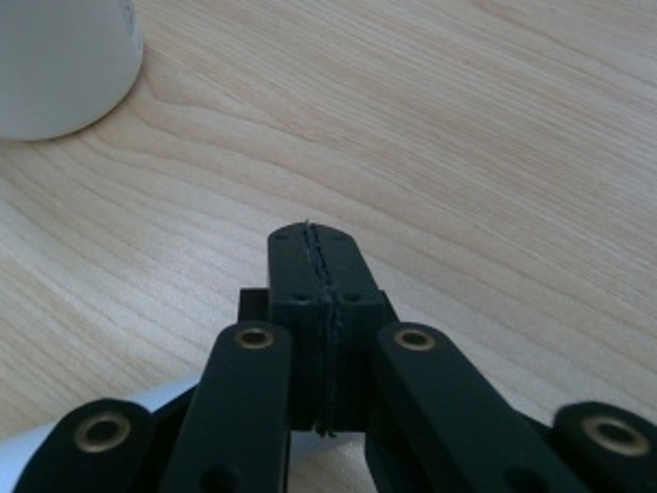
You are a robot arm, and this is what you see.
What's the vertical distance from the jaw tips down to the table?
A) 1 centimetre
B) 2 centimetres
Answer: B)
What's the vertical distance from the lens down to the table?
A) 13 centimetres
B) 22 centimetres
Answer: A)
